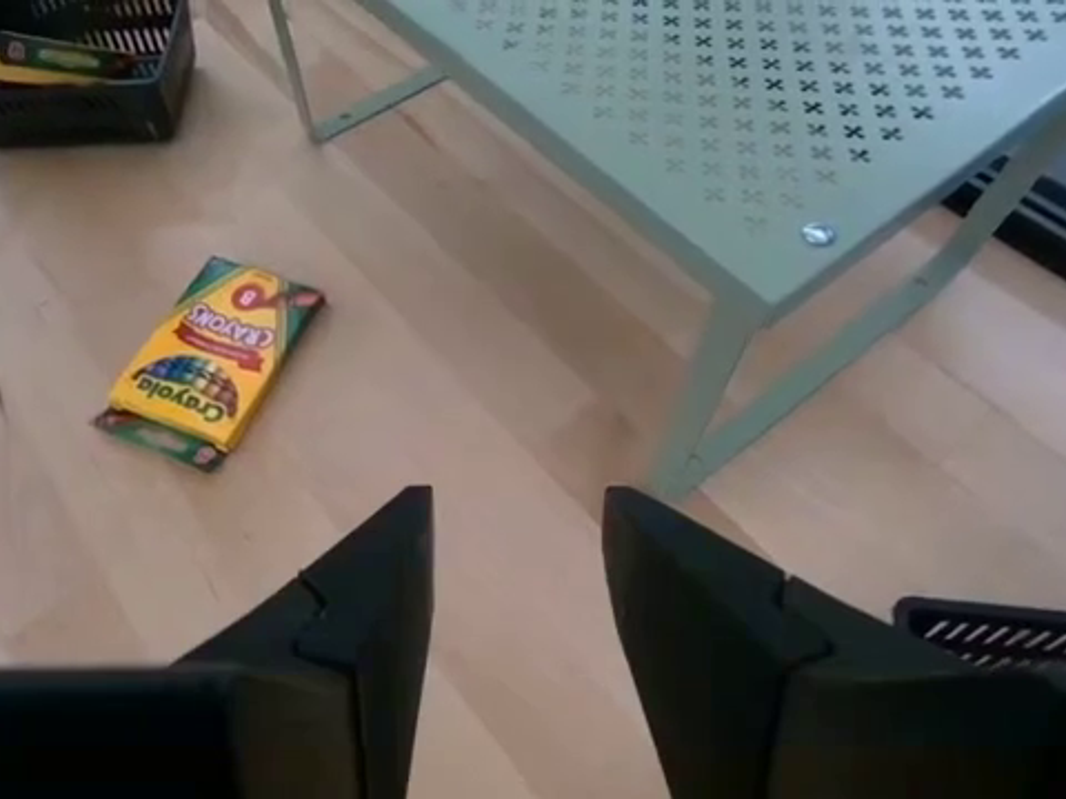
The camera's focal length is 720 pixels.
The yellow crayon box at (212, 362): how long, in centimeters? Round it. Just the number.
Answer: 11
How far from the camera would you say the yellow crayon box at (212, 362) is, in centimeters? Round it. Just the number.
Answer: 36
